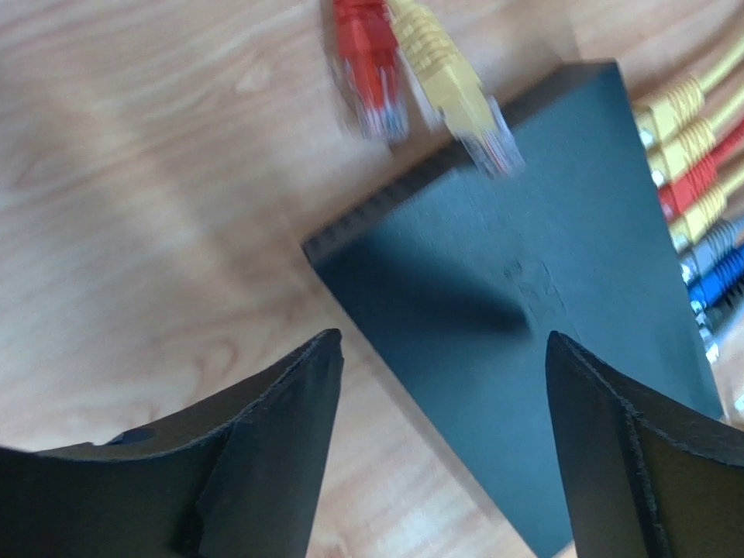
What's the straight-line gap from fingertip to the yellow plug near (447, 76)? 2.9 inches
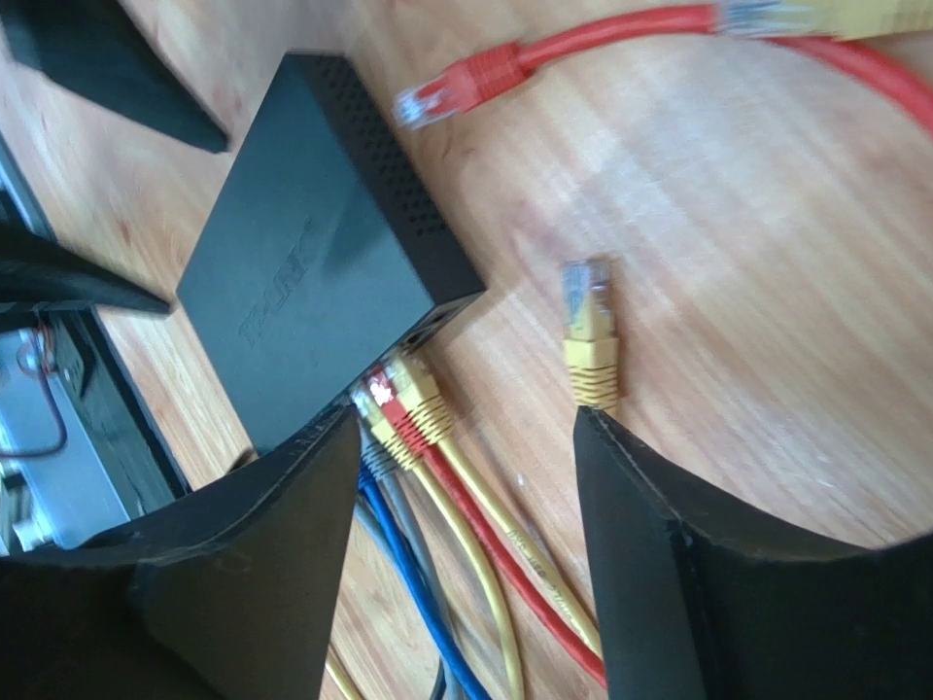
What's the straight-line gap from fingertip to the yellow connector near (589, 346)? 1.8 inches
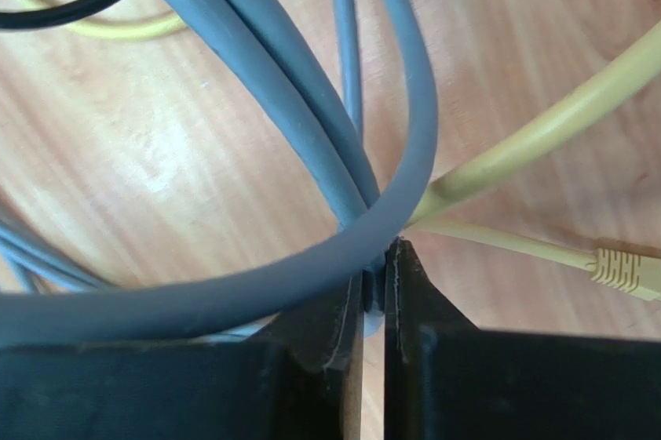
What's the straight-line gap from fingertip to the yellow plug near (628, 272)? 3.9 inches
